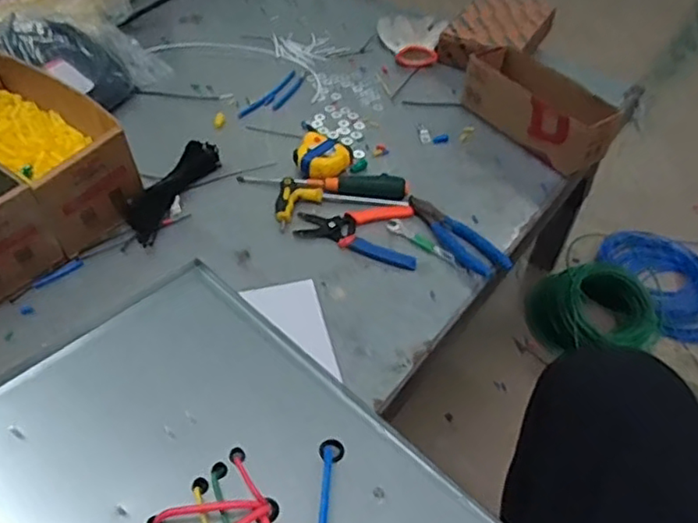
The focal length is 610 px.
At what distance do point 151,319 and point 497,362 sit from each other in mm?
803

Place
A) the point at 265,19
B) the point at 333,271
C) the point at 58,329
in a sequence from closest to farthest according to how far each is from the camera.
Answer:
the point at 58,329 < the point at 333,271 < the point at 265,19

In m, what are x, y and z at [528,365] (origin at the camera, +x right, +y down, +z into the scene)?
(0.353, 0.206, 1.206)

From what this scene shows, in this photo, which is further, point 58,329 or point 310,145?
point 310,145

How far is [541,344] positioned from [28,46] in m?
1.04

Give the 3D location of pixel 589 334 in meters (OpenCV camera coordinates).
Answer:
(0.449, 0.137, 1.148)

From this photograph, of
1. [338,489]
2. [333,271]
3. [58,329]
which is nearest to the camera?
[338,489]

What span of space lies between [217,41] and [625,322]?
92.3cm

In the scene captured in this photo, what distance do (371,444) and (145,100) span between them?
0.72 m

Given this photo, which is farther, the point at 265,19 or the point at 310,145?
the point at 265,19

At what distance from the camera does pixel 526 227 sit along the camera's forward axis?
2.673 ft

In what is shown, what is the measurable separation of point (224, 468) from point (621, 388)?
1.142 feet

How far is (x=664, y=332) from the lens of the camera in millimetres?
1258

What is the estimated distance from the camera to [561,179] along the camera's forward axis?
871mm

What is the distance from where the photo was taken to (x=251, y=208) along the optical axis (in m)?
0.81

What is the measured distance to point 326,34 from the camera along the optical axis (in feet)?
3.81

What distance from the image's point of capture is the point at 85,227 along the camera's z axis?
0.73 metres

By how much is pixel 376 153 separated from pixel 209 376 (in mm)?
488

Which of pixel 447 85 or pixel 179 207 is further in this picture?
pixel 447 85

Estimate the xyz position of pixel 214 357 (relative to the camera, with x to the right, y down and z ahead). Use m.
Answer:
(-0.120, 0.085, 0.543)

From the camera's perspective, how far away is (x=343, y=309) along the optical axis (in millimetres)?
693

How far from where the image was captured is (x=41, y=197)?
26.27 inches

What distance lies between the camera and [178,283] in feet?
1.96
